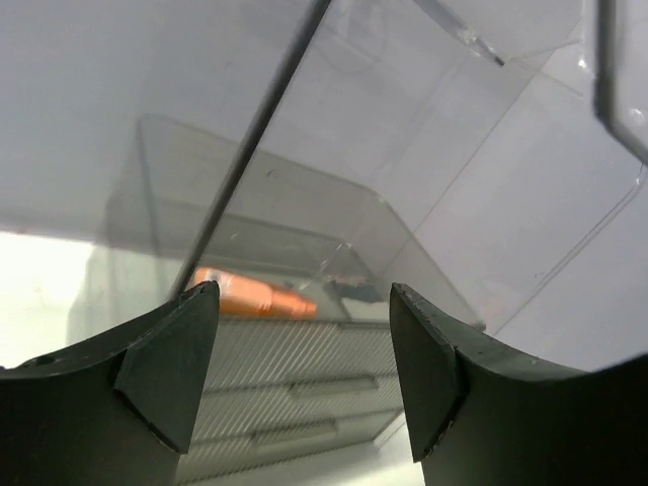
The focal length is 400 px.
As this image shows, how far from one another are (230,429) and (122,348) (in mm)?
154

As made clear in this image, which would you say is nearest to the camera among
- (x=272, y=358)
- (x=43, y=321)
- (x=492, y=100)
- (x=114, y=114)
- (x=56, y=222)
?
(x=272, y=358)

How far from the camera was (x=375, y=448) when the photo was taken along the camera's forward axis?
0.36 m

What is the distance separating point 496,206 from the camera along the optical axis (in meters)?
0.54

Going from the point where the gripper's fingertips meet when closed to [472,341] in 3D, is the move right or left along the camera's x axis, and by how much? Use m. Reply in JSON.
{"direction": "right", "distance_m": 0.040}

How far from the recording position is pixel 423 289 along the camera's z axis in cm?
34.3

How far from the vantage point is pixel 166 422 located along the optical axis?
3.95 inches

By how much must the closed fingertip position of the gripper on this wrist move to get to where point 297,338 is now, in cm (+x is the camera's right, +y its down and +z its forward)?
(-0.4, 2.6, 3.7)

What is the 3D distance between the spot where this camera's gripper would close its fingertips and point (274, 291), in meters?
0.12

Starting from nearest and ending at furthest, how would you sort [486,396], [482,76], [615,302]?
[486,396]
[615,302]
[482,76]

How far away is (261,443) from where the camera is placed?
0.24 meters

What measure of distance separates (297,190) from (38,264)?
0.23 m

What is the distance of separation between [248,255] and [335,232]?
0.09 meters

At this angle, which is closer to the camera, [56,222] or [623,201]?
[56,222]

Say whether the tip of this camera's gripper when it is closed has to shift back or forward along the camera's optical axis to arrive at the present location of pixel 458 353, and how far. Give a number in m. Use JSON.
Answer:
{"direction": "back", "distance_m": 0.069}

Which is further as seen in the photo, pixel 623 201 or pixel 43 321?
pixel 623 201

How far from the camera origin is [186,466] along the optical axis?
22.6 centimetres

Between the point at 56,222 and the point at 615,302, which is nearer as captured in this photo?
the point at 56,222

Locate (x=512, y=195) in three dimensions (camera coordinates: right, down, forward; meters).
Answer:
(0.262, -0.068, 0.528)

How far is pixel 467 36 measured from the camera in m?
0.44

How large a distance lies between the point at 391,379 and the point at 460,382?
207mm

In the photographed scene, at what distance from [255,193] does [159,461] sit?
0.987ft

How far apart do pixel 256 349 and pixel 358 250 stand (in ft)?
0.84

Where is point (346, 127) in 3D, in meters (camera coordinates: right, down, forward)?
(0.034, -0.134, 0.443)

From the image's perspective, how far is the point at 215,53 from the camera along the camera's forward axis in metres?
0.34

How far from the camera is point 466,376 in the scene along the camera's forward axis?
7.1 centimetres

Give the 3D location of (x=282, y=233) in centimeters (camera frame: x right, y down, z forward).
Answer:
(-3.4, -1.4, 40.6)
